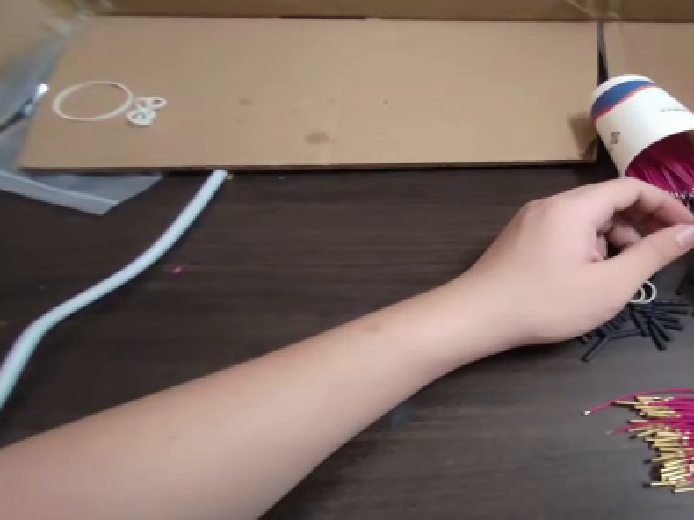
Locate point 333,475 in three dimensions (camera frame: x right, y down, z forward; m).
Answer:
(-0.006, 0.135, 0.300)

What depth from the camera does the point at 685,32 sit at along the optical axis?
0.419 meters

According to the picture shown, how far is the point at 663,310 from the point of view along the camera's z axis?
0.927 feet

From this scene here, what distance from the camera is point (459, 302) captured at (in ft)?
0.869

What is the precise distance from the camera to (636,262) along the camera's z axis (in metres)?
0.248

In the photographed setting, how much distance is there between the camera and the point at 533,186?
1.213 ft

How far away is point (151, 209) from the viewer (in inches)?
17.32

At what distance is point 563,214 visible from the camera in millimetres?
257

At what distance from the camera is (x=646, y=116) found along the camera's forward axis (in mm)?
297

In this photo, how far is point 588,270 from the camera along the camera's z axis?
0.249 meters
